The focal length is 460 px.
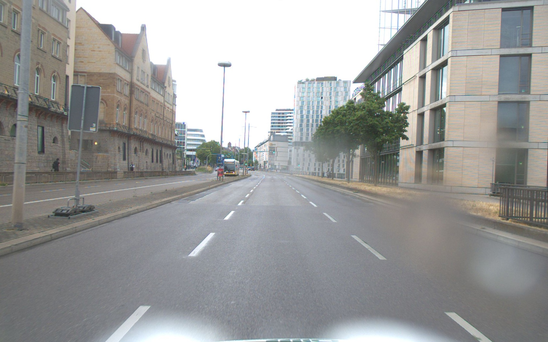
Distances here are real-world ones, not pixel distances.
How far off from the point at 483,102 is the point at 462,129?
264 cm

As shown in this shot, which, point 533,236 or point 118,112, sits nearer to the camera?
point 533,236

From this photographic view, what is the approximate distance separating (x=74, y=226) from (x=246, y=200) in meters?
12.4

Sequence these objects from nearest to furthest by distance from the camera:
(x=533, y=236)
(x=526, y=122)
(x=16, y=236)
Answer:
(x=16, y=236), (x=533, y=236), (x=526, y=122)

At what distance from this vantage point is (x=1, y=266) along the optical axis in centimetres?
696

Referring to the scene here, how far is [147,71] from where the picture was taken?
7308 cm

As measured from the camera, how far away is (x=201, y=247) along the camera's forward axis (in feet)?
29.4

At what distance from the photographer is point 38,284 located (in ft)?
19.5

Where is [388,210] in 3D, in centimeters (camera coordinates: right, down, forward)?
(445, 163, 1859)

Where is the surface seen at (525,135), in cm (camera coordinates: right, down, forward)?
(2012, -251, 3747)

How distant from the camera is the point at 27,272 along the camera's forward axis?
6.60 metres

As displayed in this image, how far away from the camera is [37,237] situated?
359 inches

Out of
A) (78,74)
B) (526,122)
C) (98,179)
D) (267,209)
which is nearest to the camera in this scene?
(267,209)

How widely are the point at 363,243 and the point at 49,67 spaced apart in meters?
41.1

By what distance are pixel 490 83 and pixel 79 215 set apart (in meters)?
35.2

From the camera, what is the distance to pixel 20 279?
6.19 metres

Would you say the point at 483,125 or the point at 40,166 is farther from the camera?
the point at 40,166

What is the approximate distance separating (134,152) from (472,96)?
46.8 m

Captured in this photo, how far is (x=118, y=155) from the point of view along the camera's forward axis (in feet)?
199

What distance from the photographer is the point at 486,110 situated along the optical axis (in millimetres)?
38158

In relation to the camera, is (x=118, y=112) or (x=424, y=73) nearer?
(x=424, y=73)

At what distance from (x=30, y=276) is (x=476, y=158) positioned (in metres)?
37.7

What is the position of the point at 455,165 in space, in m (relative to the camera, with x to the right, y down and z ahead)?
(14.74, -0.25, 38.31)
